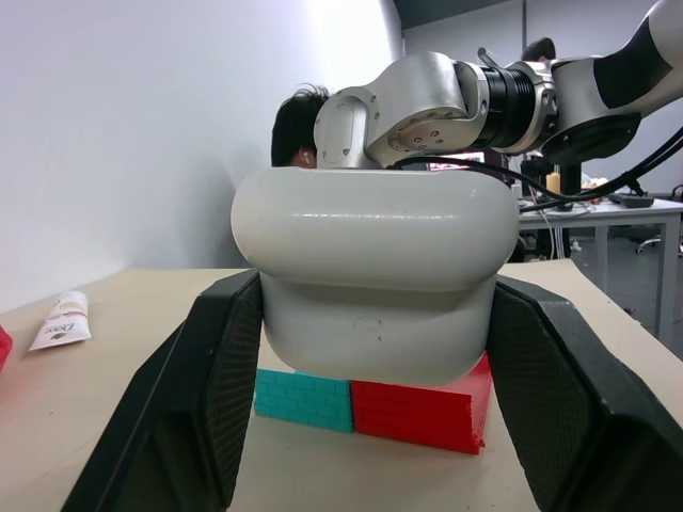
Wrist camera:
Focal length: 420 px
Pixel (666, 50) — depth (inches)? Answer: 10.3
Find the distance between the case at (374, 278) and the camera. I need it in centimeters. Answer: 7.9
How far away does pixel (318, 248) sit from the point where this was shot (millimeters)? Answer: 78
